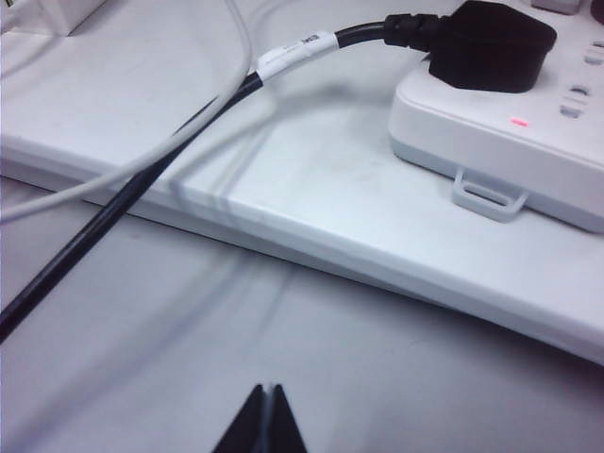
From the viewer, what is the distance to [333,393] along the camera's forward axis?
5.88 inches

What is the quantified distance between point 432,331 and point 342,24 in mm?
206

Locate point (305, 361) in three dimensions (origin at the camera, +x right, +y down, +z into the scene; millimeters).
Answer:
(-1, 50, 156)

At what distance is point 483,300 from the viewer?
0.437 feet

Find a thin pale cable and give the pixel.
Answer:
[168, 145]

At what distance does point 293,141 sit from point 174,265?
0.072 metres

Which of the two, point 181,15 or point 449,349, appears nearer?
point 449,349

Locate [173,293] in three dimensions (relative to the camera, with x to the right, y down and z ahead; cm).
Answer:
(-5.4, 2.8, 17.4)

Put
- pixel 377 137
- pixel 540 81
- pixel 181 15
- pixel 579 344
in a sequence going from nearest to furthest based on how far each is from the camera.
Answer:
pixel 579 344
pixel 540 81
pixel 377 137
pixel 181 15

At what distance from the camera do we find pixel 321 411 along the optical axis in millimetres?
146

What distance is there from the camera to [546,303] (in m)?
0.130

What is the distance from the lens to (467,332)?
0.542 ft

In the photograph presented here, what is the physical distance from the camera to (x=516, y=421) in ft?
0.473

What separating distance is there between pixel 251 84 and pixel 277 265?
0.245 ft

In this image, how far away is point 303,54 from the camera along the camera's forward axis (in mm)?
170

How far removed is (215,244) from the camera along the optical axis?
19.1cm

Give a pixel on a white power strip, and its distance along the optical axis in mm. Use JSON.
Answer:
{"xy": [500, 142], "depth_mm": 139}

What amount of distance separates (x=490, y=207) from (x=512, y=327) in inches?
1.60

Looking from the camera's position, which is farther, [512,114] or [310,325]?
[310,325]

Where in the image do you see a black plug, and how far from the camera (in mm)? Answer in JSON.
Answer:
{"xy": [486, 42], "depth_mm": 139}
